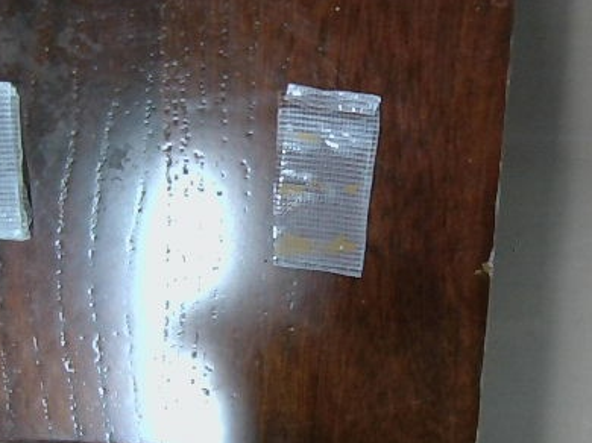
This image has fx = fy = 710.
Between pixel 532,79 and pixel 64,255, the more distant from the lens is pixel 532,79.
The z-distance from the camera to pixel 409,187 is 230 mm.
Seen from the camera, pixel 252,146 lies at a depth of 235 mm.
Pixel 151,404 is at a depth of 252 mm.
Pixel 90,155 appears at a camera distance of 242 mm.
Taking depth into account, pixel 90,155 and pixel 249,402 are 99 mm apart.
